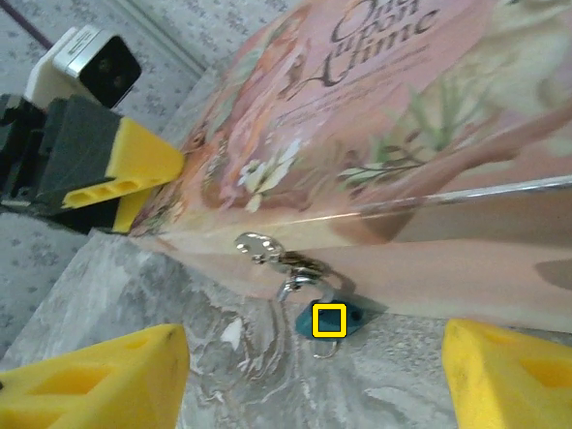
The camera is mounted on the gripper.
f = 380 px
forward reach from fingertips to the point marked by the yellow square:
5.6cm
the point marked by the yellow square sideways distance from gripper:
right by 0.7cm
